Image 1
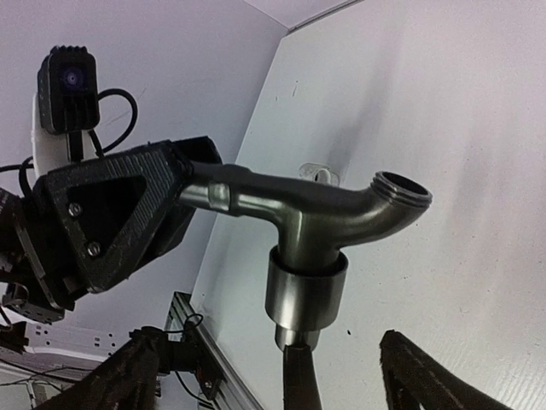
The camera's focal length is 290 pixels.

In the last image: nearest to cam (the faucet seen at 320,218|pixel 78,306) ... the faucet seen at 320,218
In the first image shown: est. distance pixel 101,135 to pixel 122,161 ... 52.8cm
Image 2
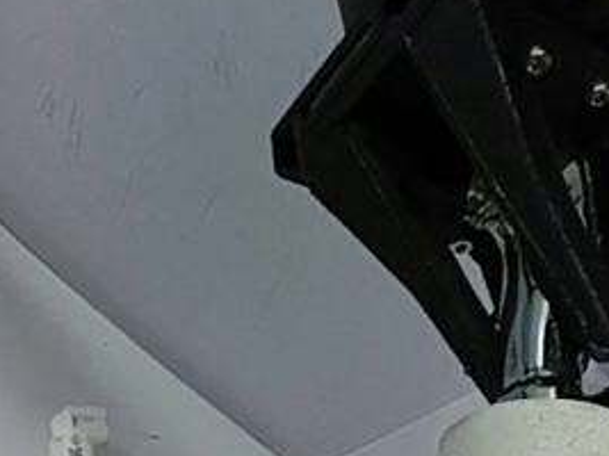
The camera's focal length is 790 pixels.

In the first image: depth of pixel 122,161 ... 11.2cm
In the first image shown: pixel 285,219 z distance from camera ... 9.6cm
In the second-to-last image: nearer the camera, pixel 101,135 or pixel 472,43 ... pixel 472,43
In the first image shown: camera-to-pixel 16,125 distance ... 43.6cm
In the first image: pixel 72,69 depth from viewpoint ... 13.7cm
